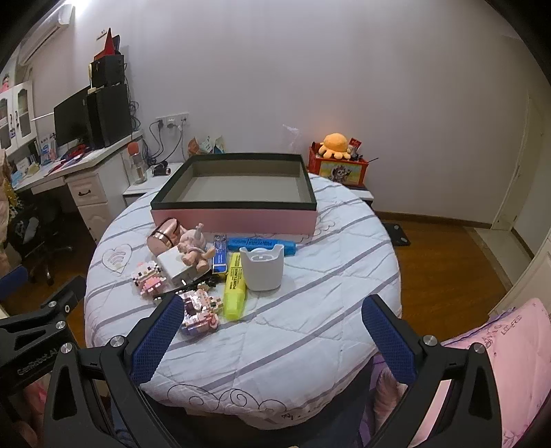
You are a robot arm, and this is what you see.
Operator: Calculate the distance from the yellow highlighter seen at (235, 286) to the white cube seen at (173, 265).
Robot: 4 in
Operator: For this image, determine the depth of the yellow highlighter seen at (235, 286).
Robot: 10 in
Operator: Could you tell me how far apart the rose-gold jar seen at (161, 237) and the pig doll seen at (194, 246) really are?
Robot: 2 in
